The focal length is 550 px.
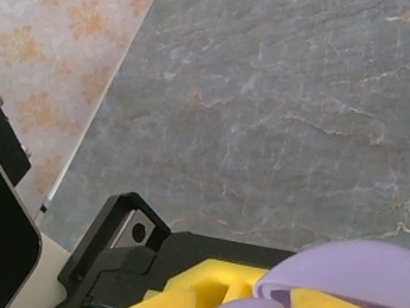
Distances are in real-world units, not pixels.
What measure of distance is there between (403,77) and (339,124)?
0.06 metres

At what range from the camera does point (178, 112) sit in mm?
574

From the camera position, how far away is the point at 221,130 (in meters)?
0.52

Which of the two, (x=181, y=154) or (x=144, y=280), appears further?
(x=181, y=154)

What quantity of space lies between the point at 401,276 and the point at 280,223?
0.34m

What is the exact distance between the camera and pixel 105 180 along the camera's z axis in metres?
0.63

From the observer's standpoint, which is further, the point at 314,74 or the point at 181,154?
the point at 181,154

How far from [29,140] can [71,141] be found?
0.06 m

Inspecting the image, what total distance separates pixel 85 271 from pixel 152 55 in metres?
0.51

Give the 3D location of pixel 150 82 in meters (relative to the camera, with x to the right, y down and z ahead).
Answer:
(-0.063, -0.083, 0.634)

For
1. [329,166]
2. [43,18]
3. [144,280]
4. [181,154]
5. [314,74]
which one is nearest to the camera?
[144,280]

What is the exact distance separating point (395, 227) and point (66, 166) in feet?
1.79

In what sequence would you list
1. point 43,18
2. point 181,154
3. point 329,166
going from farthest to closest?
point 43,18 > point 181,154 > point 329,166

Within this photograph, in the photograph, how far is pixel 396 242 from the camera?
1.165 feet

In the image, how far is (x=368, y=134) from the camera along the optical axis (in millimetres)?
397

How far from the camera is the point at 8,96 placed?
71.9 centimetres

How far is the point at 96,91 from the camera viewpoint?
782mm

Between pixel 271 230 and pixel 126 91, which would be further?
pixel 126 91

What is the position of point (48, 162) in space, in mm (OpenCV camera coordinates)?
(-217, 10, 779)

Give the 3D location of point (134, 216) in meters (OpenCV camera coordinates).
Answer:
(-0.022, 0.020, 0.180)

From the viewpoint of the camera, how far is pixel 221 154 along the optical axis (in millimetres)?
506

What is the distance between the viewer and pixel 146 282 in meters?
0.14

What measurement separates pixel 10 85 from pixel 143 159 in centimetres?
24.1
